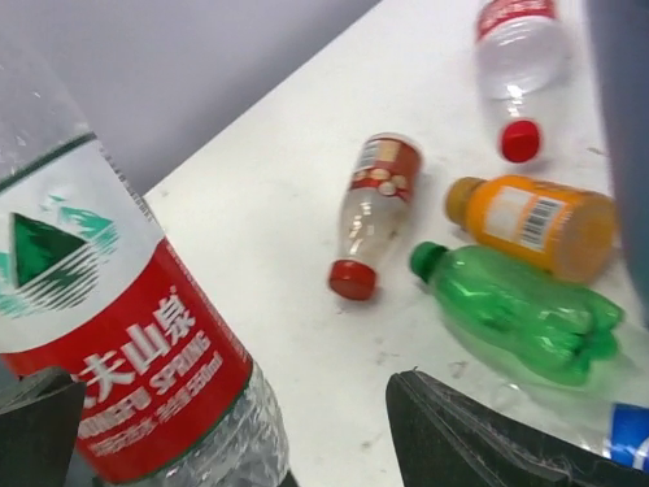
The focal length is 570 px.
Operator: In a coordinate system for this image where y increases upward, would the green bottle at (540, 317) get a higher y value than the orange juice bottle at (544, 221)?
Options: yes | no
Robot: no
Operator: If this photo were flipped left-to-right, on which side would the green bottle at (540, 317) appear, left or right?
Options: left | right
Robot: left
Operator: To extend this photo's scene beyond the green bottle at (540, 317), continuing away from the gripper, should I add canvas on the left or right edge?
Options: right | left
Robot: right
